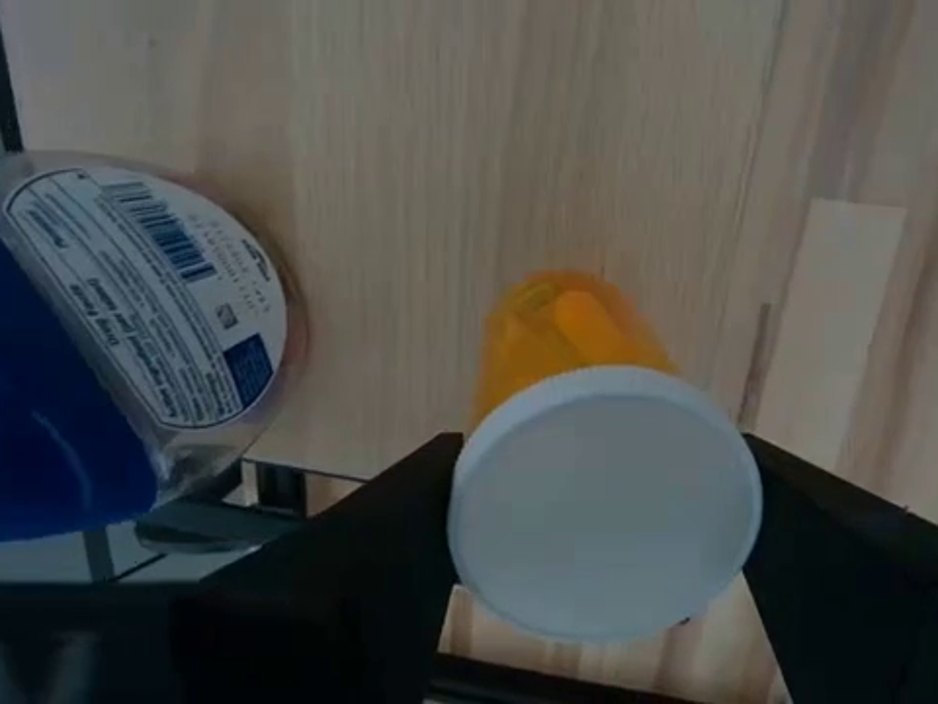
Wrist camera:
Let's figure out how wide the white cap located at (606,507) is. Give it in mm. Probably around 44mm.
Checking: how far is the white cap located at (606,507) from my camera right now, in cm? 8.9cm.
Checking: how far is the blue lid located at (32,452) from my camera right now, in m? The depth is 0.098m.
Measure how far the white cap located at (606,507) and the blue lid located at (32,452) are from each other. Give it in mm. It comes to 90mm.
